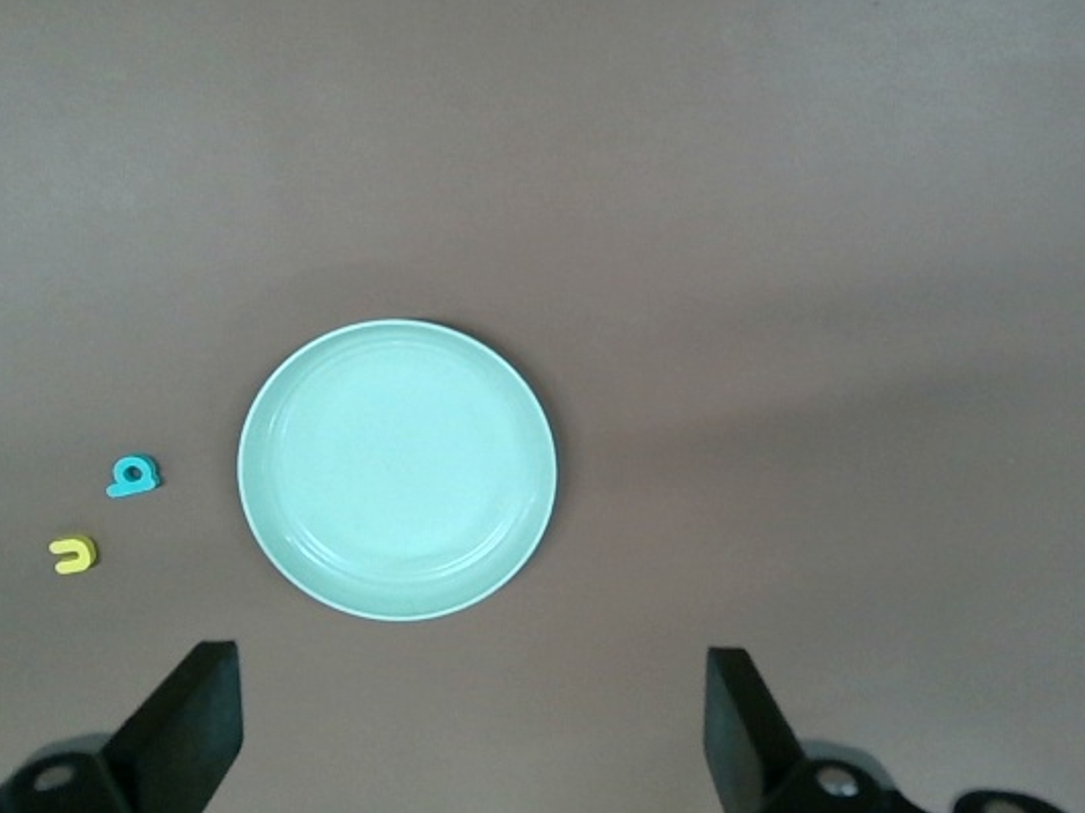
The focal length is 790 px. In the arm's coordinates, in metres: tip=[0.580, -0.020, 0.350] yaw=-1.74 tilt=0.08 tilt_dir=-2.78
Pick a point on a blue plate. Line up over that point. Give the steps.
Blue plate: at (397, 474)
Where the gripper would land: (488, 373)
Offset right in the image: about -0.061 m
Offset up in the image: about -0.068 m
Image right, in the arm's axes = (cos(yaw), sin(yaw)) = (cos(-1.74), sin(-1.74)) = (-0.168, -0.986)
Image up, in the arm's axes = (-sin(yaw), cos(yaw)) = (0.986, -0.168)
Move = offset right * image right + offset up * image up = -0.061 * (-0.168, -0.986) + (-0.068) * (0.986, -0.168) = (-0.057, 0.072) m
Target = tip + move = (0.580, -0.020) + (-0.057, 0.072) = (0.523, 0.052) m
Distance to move = sqrt((-0.057)^2 + 0.072^2) = 0.092 m
Lined up before the move (within 0.02 m)? 0.092 >= 0.02, so no
